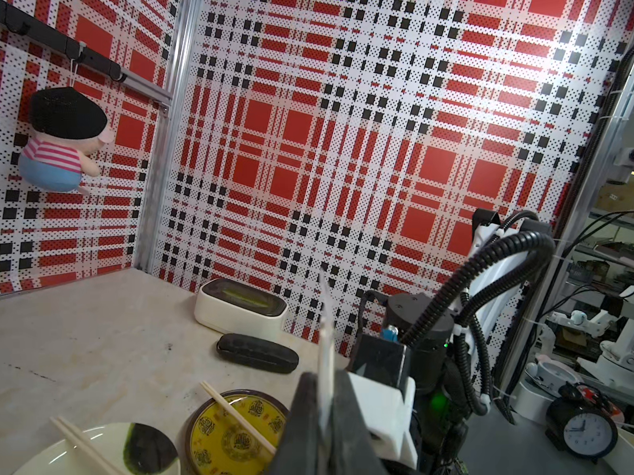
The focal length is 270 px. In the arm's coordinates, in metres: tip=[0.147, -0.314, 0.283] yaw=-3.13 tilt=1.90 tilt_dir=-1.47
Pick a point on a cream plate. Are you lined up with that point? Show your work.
Cream plate: at (60, 459)
Going straight down, the gripper lands at: (322, 385)
Offset right in the image ≈ -0.210 m
Offset up in the image ≈ 0.158 m, ignoring height (the point only appears below the landing spot because of the viewpoint)
Image right, in the arm's axes = (cos(yaw), sin(yaw)) = (cos(-3.13), sin(-3.13)) = (-1.000, -0.012)
Image up, in the arm's axes = (-sin(yaw), cos(yaw)) = (0.012, -1.000)
Move = offset right * image right + offset up * image up = -0.210 * (-1.000, -0.012) + 0.158 * (0.012, -1.000) = (0.212, -0.155) m
Goal = tip + move = (0.147, -0.314) + (0.212, -0.155) = (0.359, -0.469) m
Distance to move = sqrt(0.212^2 + (-0.155)^2) = 0.263 m
Lined up (within 0.02 m)? 0.263 >= 0.02, so no
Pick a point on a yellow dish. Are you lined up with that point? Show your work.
Yellow dish: at (224, 451)
Going straight down, the gripper lands at: (322, 385)
Offset right in the image ≈ -0.056 m
Offset up in the image ≈ 0.218 m, ignoring height (the point only appears below the landing spot because of the viewpoint)
Image right, in the arm's axes = (cos(yaw), sin(yaw)) = (cos(-3.13), sin(-3.13)) = (-1.000, -0.012)
Image up, in the arm's axes = (-sin(yaw), cos(yaw)) = (0.012, -1.000)
Move = offset right * image right + offset up * image up = -0.056 * (-1.000, -0.012) + 0.218 * (0.012, -1.000) = (0.059, -0.217) m
Goal = tip + move = (0.147, -0.314) + (0.059, -0.217) = (0.206, -0.531) m
Distance to move = sqrt(0.059^2 + (-0.217)^2) = 0.225 m
Lined up (within 0.02 m)? 0.225 >= 0.02, so no
